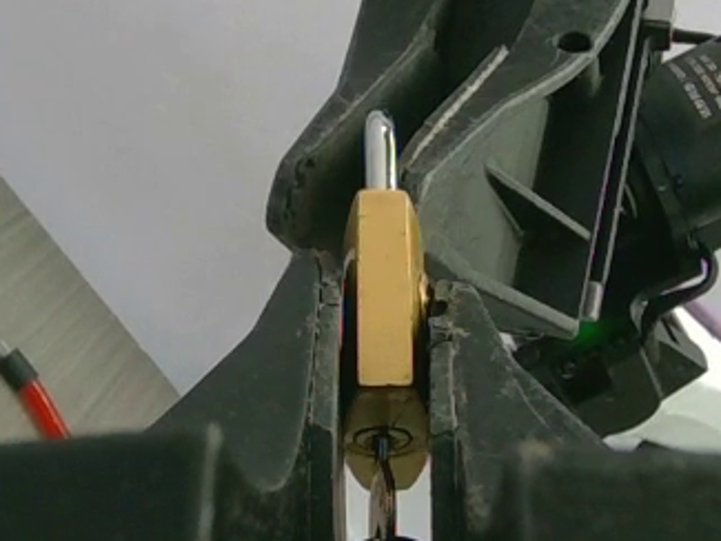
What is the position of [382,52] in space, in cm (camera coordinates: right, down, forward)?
(0.5, -4.9, 21.1)

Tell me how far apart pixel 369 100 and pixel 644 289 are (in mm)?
183

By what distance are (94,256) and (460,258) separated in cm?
72.2

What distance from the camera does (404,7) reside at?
225mm

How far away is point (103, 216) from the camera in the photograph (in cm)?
86.6

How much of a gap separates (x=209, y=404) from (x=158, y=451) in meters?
0.06

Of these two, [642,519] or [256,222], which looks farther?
[256,222]

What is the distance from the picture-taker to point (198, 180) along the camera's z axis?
84.4 centimetres

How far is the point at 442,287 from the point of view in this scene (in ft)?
0.44

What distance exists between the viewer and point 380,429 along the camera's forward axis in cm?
12.3

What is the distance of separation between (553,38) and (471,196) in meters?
0.05

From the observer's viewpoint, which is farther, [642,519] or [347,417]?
[347,417]

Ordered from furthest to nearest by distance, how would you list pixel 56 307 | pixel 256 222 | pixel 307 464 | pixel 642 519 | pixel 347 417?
pixel 256 222, pixel 56 307, pixel 347 417, pixel 307 464, pixel 642 519

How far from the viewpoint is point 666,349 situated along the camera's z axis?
0.36 meters

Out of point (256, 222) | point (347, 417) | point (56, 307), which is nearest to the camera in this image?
point (347, 417)

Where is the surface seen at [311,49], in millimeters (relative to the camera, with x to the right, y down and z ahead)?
(-40, -184, 789)

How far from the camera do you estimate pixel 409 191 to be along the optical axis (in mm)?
161

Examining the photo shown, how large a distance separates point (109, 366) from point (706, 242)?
58.1 cm

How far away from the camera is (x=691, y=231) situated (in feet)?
1.04

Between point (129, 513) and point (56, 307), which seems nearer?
point (129, 513)

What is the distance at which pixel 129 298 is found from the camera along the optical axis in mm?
867

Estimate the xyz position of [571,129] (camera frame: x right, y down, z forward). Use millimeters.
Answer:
(51, -34, 228)

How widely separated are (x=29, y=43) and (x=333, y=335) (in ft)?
2.56
